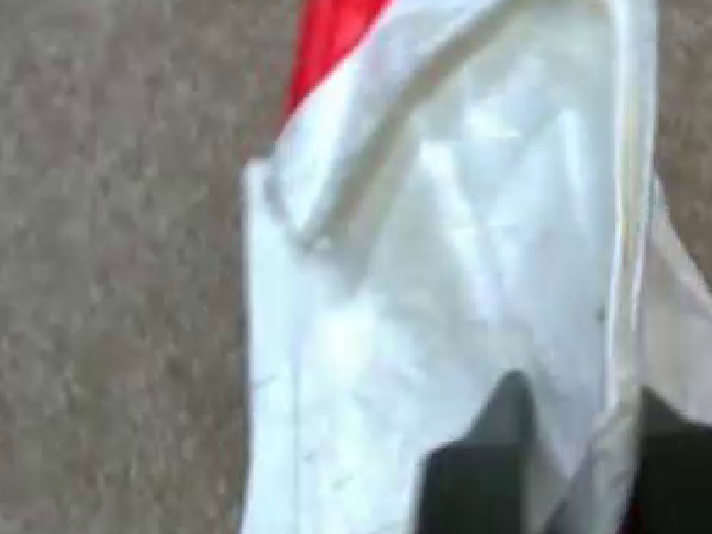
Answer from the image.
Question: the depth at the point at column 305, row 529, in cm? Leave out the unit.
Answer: 14.2

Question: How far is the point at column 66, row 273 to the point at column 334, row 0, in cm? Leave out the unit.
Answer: 6.5

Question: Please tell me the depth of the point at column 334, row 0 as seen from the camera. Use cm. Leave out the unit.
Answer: 16.4

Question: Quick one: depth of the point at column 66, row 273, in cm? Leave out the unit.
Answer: 17.4

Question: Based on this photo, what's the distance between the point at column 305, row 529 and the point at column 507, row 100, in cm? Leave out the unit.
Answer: 6.5

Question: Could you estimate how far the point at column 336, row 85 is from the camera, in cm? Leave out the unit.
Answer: 16.1

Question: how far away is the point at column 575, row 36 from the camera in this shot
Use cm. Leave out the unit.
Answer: 13.8

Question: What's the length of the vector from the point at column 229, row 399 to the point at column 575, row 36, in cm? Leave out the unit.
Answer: 7.7

